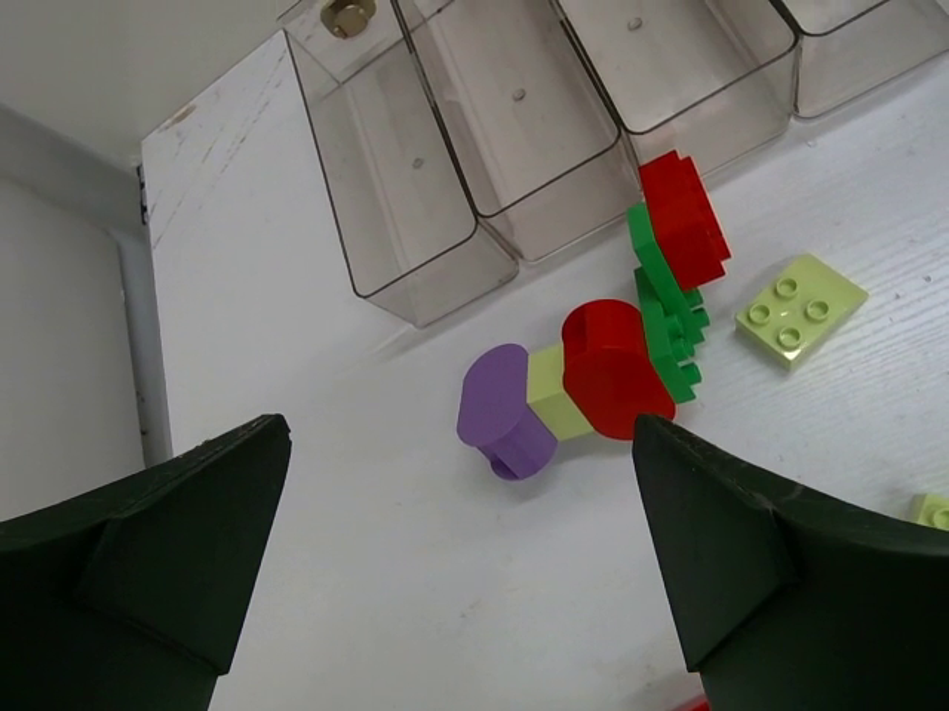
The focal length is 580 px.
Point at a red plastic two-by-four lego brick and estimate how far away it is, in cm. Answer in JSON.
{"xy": [611, 381], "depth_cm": 24.7}
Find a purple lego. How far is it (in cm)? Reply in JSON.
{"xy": [498, 422], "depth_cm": 26.5}
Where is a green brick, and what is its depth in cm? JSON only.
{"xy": [792, 317], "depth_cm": 25.3}
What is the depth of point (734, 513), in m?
0.090
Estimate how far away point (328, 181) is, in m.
0.340
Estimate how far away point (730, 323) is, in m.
0.281
